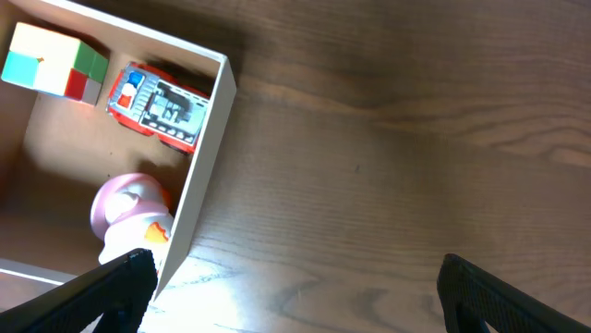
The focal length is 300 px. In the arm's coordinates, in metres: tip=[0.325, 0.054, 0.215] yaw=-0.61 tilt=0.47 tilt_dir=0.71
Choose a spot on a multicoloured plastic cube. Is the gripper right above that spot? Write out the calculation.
Multicoloured plastic cube: at (54, 65)
Spot straight below the gripper: (267, 204)
Gap right in the image ≈ -0.177 m
Gap up in the image ≈ 0.120 m
Image right, in the arm's axes = (cos(yaw), sin(yaw)) = (cos(-0.61), sin(-0.61)) = (0.820, -0.573)
Image up, in the arm's axes = (-sin(yaw), cos(yaw)) = (0.573, 0.820)
Move = gap right × image right + gap up × image up = -0.177 × (0.820, -0.573) + 0.120 × (0.573, 0.820) = (-0.076, 0.200) m
Goal = tip + move = (0.325, 0.054) + (-0.076, 0.200) = (0.249, 0.254) m
Length of the move = √((-0.076)² + 0.200²) = 0.214 m
Lined up (within 0.02 m)? 0.214 ≥ 0.02, so no
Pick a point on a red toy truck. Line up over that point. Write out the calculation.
Red toy truck: at (157, 107)
Spot straight below the gripper: (267, 204)
Gap right in the image ≈ -0.088 m
Gap up in the image ≈ 0.082 m
Image right, in the arm's axes = (cos(yaw), sin(yaw)) = (cos(-0.61), sin(-0.61)) = (0.820, -0.573)
Image up, in the arm's axes = (-sin(yaw), cos(yaw)) = (0.573, 0.820)
Move = gap right × image right + gap up × image up = -0.088 × (0.820, -0.573) + 0.082 × (0.573, 0.820) = (-0.025, 0.118) m
Goal = tip + move = (0.325, 0.054) + (-0.025, 0.118) = (0.300, 0.172) m
Length of the move = √((-0.025)² + 0.118²) = 0.121 m
Lined up before the move (within 0.02 m)? 0.121 ≥ 0.02, so no
